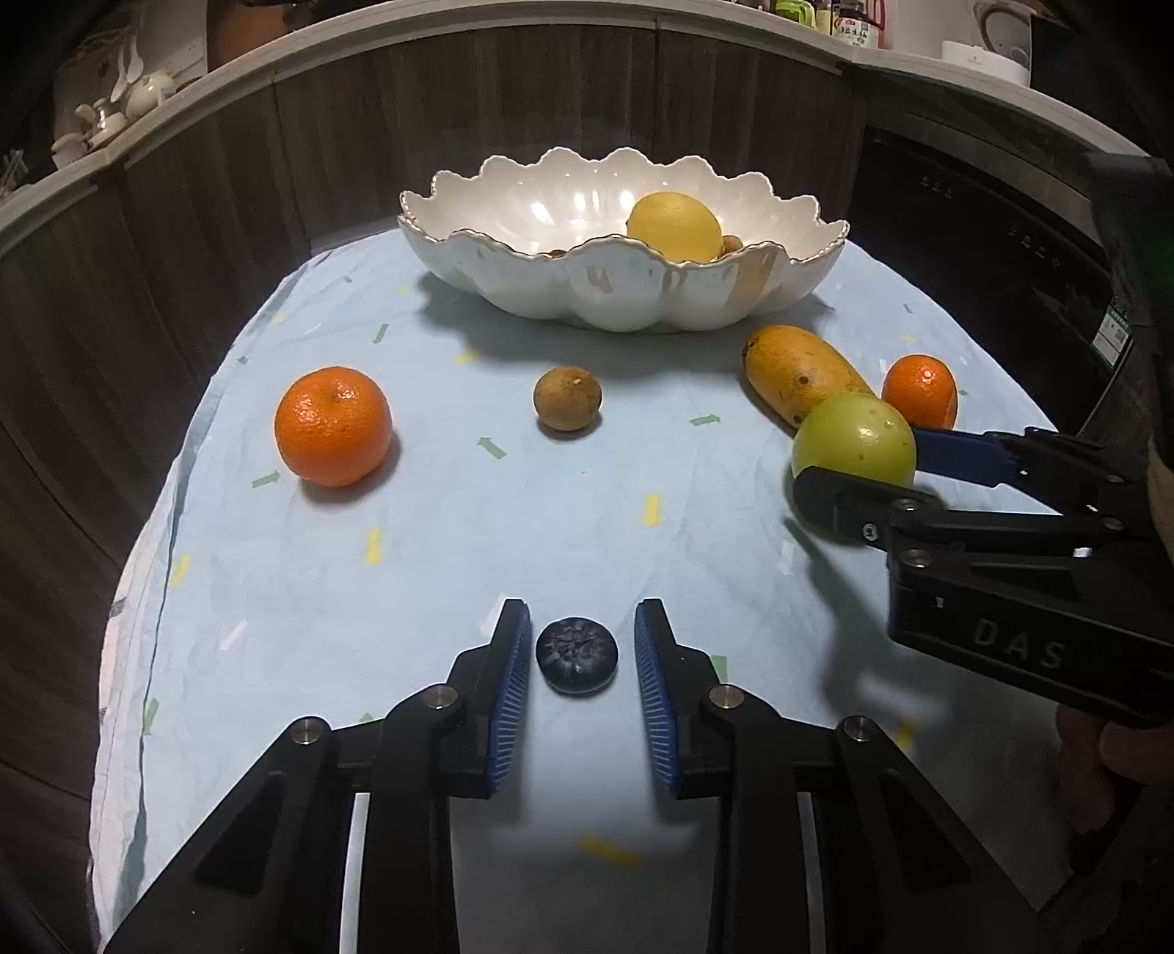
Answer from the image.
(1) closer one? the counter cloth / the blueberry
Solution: The closer one is the blueberry.
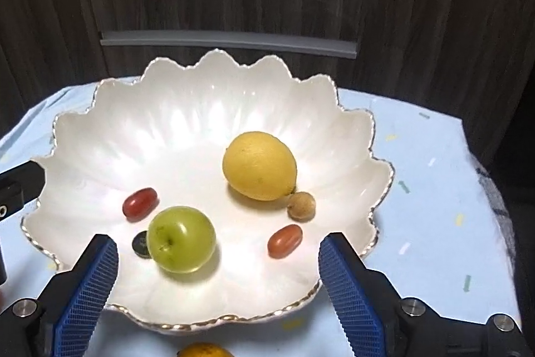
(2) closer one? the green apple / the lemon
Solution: The closer one is the green apple.
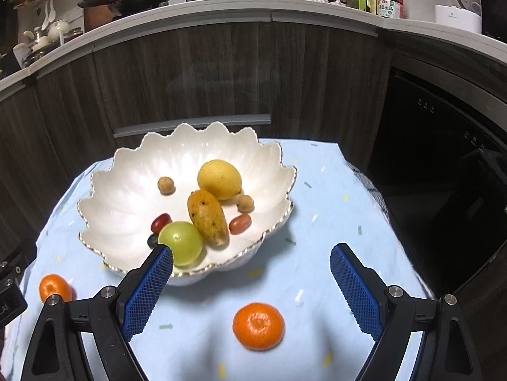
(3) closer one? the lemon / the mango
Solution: The closer one is the mango.
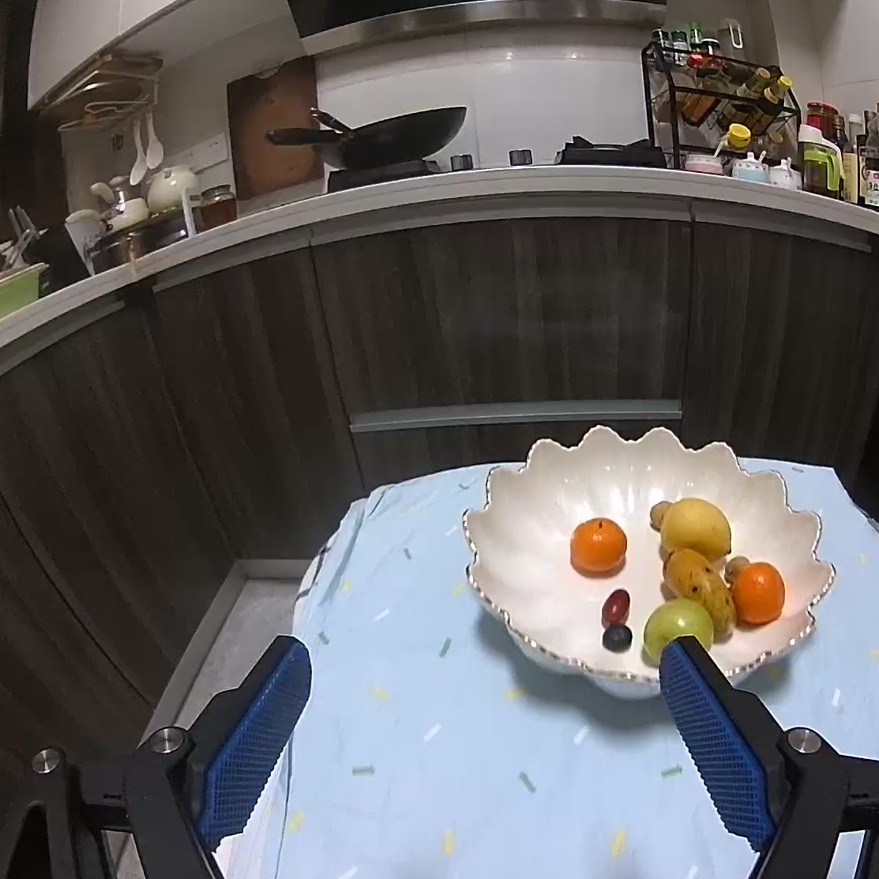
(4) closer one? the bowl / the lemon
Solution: The closer one is the lemon.
